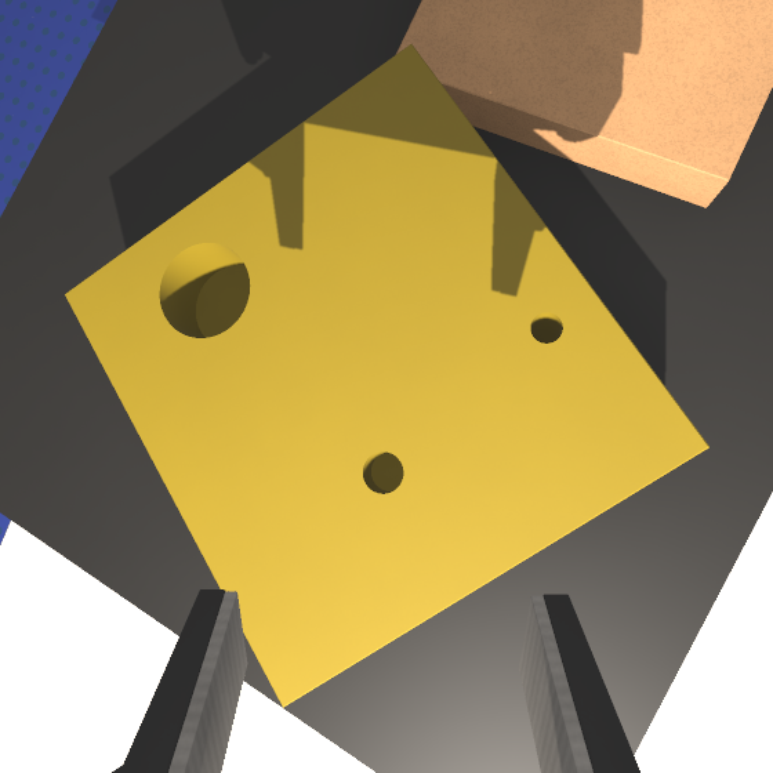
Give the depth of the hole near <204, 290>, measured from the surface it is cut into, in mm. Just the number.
29

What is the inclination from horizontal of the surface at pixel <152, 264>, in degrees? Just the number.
0

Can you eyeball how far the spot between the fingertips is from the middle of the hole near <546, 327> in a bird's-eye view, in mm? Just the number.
89

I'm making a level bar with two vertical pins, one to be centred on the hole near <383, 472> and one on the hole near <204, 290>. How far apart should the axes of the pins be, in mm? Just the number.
99

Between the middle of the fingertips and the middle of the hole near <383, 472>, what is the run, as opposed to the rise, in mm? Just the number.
34

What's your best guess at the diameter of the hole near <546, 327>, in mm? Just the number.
11

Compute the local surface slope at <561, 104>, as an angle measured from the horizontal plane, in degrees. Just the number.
0

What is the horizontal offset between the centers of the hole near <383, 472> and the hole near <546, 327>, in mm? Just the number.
76

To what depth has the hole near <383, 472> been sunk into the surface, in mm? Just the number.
14

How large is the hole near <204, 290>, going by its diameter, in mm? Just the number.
38

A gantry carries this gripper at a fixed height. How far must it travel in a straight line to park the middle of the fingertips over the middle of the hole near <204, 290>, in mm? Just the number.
132

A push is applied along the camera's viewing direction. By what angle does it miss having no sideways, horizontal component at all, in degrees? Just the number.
12

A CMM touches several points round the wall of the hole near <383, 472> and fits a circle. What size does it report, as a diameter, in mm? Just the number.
15

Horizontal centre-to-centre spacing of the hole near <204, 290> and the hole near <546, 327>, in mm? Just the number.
129

